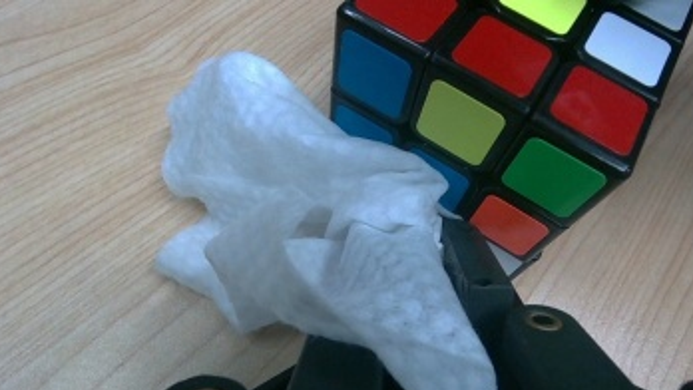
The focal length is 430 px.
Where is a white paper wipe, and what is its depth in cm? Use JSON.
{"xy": [307, 253], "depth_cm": 7.4}
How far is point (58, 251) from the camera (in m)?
0.103
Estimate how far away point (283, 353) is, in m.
0.097
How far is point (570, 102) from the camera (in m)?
0.074
